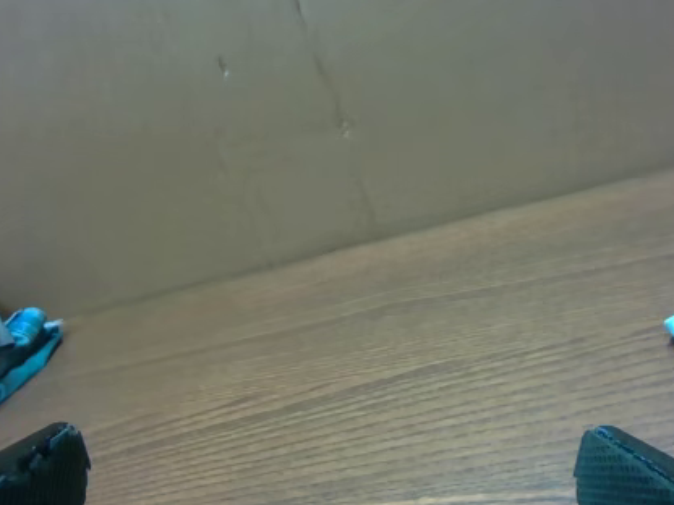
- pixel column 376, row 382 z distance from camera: 0.411 m
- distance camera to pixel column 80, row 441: 0.092 m
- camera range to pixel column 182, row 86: 0.595 m
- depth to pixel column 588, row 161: 0.594 m
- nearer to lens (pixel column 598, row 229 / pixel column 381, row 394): Pixel column 381, row 394
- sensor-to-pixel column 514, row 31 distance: 0.541 m
